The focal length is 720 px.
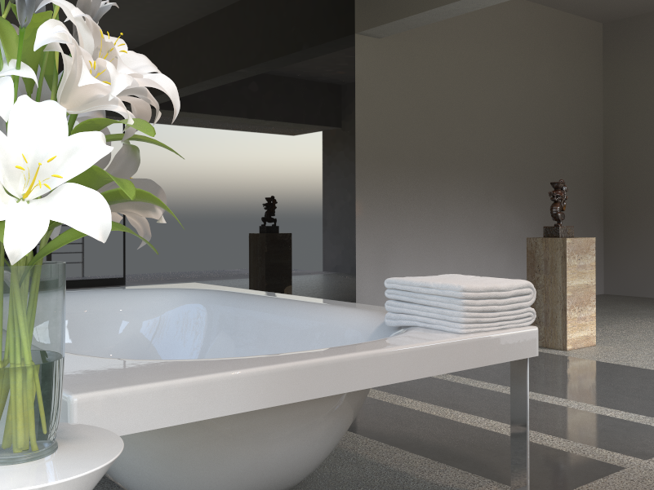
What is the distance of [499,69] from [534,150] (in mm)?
924

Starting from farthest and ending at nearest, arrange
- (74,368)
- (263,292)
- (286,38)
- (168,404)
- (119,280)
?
1. (286,38)
2. (119,280)
3. (263,292)
4. (74,368)
5. (168,404)

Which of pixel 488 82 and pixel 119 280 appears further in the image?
pixel 488 82

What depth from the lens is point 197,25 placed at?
191 inches

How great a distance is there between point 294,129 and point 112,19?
5.07 ft

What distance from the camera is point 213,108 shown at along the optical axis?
4941 mm

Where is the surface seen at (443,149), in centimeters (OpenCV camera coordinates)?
(103, -85, 644)

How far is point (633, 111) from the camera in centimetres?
782

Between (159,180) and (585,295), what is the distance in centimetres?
283

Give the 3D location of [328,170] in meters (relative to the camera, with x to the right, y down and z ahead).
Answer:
(0.01, -0.58, 5.61)

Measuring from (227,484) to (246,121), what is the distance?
3641 mm

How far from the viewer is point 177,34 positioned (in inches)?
187

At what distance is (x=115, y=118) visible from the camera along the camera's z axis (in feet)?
14.7

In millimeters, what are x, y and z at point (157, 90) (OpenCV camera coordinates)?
(-1106, -1010, 4672)

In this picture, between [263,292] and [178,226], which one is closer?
[263,292]

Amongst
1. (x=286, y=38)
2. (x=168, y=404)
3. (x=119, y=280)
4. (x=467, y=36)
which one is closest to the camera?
(x=168, y=404)

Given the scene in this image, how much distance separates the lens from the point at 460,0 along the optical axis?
16.1ft

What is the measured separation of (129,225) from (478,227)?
345cm

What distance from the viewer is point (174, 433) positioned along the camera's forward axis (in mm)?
1692

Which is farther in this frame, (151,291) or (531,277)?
(531,277)

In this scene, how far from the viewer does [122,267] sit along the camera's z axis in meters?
4.55

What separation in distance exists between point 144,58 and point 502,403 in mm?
2598

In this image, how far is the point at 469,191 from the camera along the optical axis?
6.68m
